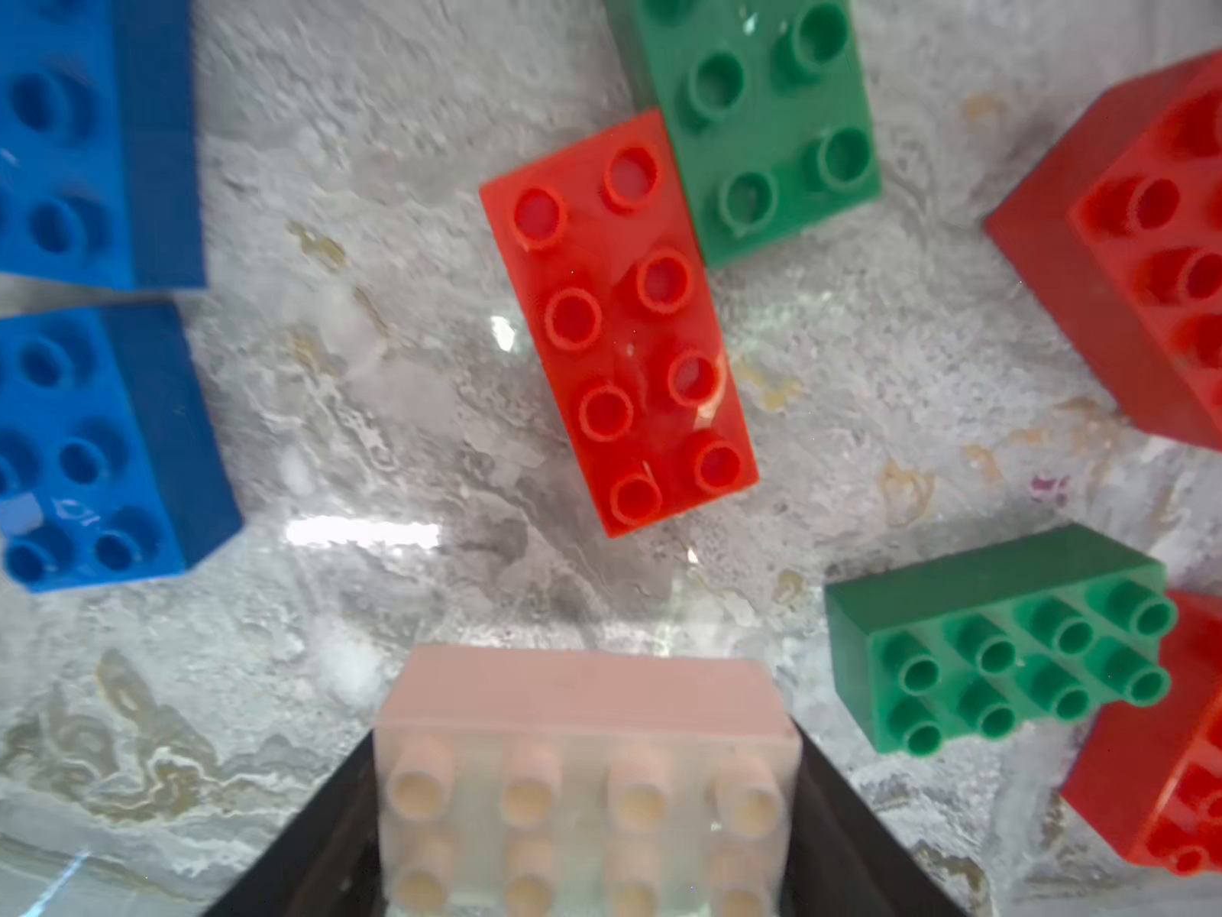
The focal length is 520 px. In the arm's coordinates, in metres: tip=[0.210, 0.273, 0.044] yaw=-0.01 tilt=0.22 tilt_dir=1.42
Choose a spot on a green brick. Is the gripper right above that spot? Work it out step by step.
Green brick: at (990, 638)
Where the gripper would land: (580, 743)
Offset right in the picture ≈ 0.084 m
Offset up in the picture ≈ 0.012 m
Picture right, in the arm's axes = (cos(yaw), sin(yaw)) = (cos(-0.01), sin(-0.01)) = (1.000, -0.010)
Picture up, in the arm's axes = (-sin(yaw), cos(yaw)) = (0.010, 1.000)
Move = offset right × picture right + offset up × picture up = 0.084 × (1.000, -0.010) + 0.012 × (0.010, 1.000) = (0.084, 0.011) m
Goal = tip + move = (0.210, 0.273) + (0.084, 0.011) = (0.294, 0.284) m
Distance to move = √(0.084² + 0.011²) = 0.085 m
Lined up (within 0.02 m)? 0.085 ≥ 0.02, so no
